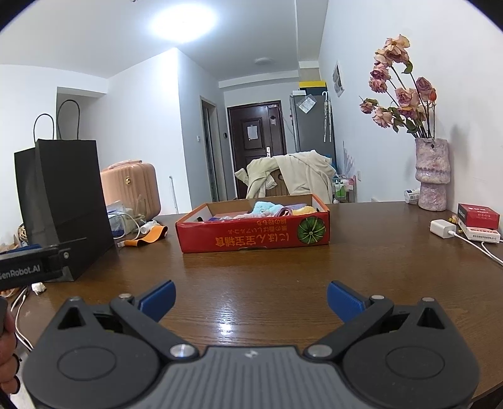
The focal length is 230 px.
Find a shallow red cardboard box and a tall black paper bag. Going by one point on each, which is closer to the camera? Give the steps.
Shallow red cardboard box: pixel (252, 233), depth ≈ 46.8 cm
Tall black paper bag: pixel (62, 201), depth ≈ 39.0 cm
Depths: 39.0 < 46.8
Closer to the camera: tall black paper bag
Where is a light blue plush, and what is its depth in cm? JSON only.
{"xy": [265, 208], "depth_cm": 59.4}
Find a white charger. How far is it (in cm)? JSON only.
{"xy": [443, 229], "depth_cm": 38.9}
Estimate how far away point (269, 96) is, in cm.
431.1
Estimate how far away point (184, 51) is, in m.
2.563
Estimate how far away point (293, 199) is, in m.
0.655
